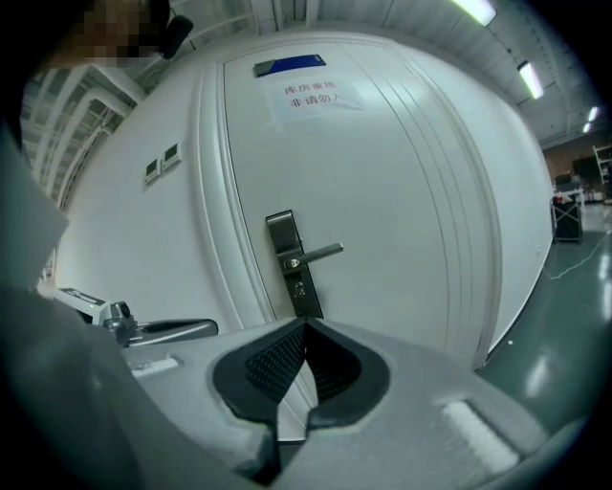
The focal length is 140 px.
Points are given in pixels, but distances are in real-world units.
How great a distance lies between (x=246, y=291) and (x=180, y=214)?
0.309 m

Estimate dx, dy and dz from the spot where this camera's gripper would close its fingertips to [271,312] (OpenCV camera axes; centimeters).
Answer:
(-9.3, 13.1, 26.0)

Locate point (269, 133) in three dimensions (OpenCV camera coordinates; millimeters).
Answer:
(-112, -323, 351)

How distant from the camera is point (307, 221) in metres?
0.360

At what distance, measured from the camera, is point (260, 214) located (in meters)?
0.361

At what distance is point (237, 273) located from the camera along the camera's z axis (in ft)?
1.159

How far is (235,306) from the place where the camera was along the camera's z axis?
35.5 cm

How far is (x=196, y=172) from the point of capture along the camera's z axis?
1.123 feet

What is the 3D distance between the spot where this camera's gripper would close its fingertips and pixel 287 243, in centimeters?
25.7

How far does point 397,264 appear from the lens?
1.186 ft

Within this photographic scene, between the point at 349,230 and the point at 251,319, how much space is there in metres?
0.356

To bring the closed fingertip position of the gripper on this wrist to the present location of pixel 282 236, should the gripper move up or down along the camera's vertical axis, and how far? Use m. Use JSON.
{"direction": "up", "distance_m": 0.073}

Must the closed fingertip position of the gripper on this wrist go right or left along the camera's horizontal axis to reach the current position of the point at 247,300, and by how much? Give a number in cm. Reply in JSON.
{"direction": "left", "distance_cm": 15.5}

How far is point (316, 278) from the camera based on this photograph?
1.193ft

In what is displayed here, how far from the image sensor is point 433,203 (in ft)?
1.159

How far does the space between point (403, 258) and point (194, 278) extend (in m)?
0.601

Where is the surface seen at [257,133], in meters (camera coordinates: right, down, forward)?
(-0.147, -0.328, 0.350)

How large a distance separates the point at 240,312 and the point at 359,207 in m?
0.426

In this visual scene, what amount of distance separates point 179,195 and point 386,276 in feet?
2.158

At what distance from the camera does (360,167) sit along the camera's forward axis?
354 millimetres

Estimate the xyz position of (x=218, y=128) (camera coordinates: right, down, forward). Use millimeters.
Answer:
(-282, -368, 340)

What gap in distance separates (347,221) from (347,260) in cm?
10.1
